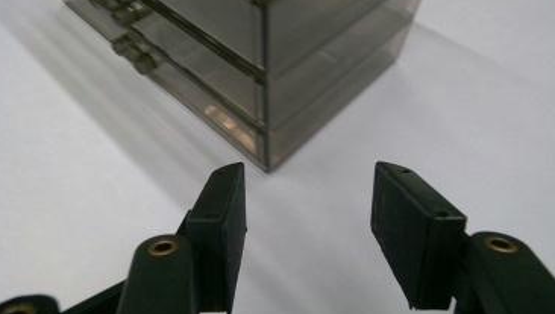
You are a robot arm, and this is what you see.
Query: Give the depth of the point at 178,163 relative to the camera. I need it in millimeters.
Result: 192
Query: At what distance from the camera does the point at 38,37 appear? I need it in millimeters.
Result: 249
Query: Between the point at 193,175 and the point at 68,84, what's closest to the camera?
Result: point at 193,175
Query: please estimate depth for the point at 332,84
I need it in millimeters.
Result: 180
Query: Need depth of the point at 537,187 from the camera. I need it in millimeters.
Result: 186
